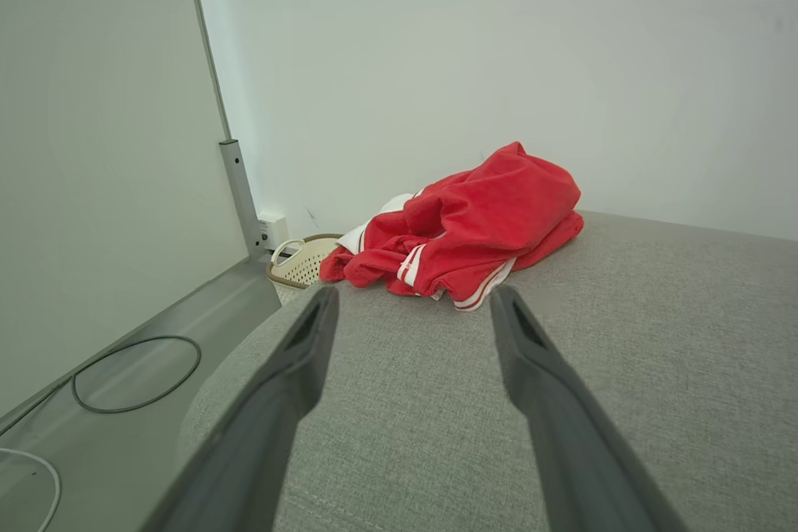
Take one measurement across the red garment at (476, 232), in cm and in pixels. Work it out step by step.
Real span: about 19.5 cm
Endpoints: (386, 284), (572, 178)
Span in the image = sqrt((572 - 386)^2 + (284 - 178)^2) = 214 px
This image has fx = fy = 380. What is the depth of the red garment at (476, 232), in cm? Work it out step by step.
Depth = focal length * real span / span in the image = 380 * 19.5 / 214 = 34.6 cm
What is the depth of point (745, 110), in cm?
51.0
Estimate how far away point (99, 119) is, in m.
0.615
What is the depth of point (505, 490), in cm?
19.9
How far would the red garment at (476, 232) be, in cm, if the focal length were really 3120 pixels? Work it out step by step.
Depth = focal length * real span / span in the image = 3120 * 19.5 / 214 = 284.3 cm
